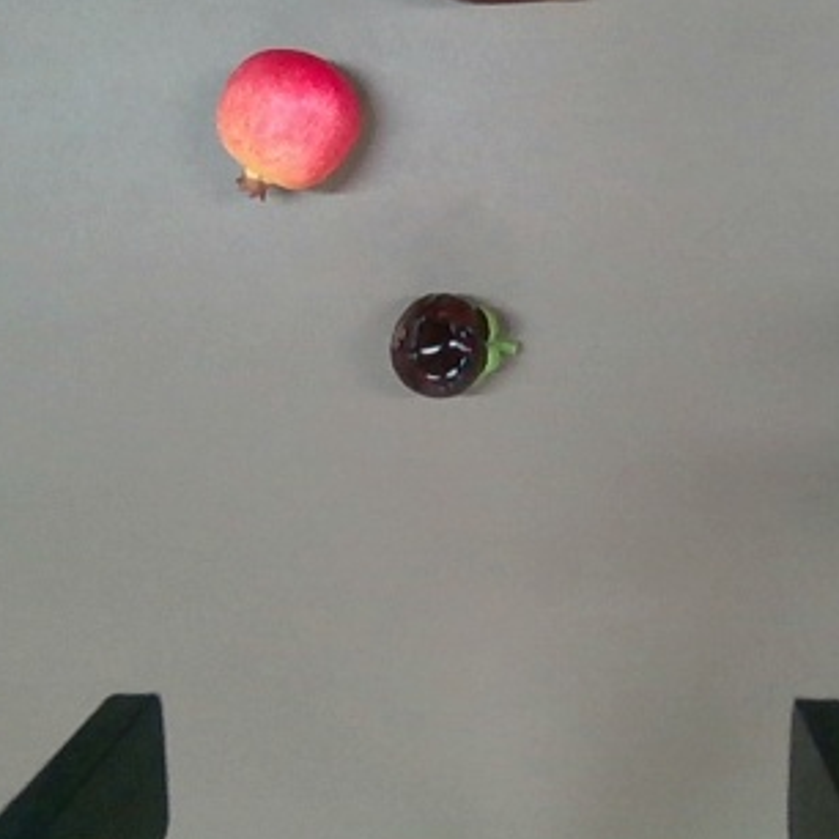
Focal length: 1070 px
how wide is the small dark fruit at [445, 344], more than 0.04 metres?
yep
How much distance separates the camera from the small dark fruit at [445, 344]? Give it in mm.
616 millimetres
